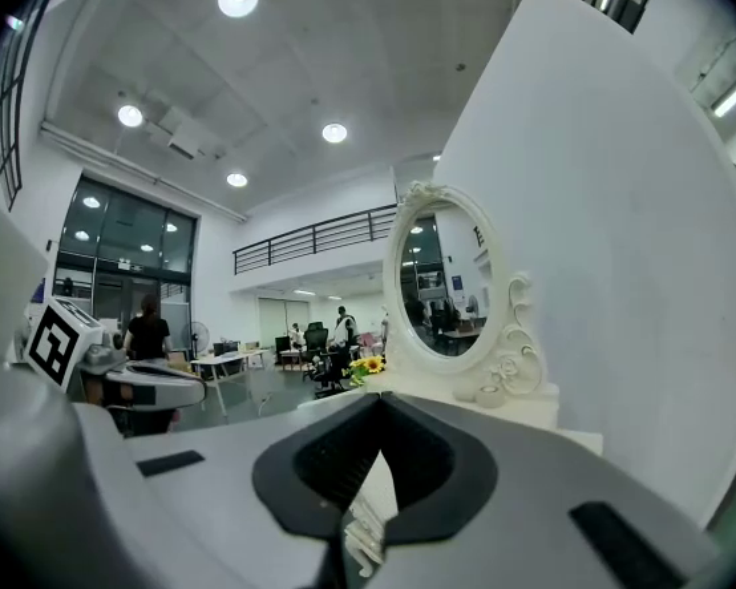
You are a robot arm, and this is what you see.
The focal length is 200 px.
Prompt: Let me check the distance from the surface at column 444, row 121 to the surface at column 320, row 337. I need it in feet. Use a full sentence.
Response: distance from the surface at column 444, row 121 to the surface at column 320, row 337 is roughly 18.3 feet

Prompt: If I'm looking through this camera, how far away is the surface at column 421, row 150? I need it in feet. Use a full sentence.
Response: From the lens, the surface at column 421, row 150 is about 14.3 feet away.

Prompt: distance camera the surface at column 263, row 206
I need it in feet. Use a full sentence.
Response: The surface at column 263, row 206 has a depth from the camera of 18.8 feet.

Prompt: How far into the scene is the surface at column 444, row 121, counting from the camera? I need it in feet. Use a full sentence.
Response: The z-distance from the camera to the surface at column 444, row 121 is 12.1 feet.

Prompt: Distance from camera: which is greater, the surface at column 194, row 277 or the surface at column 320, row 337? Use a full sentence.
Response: Of the surface at column 194, row 277 and the surface at column 320, row 337, the one sitting further away is the surface at column 194, row 277.

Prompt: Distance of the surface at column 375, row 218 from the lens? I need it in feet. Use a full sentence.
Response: Looking through the camera, the surface at column 375, row 218 is about 15.3 feet away.

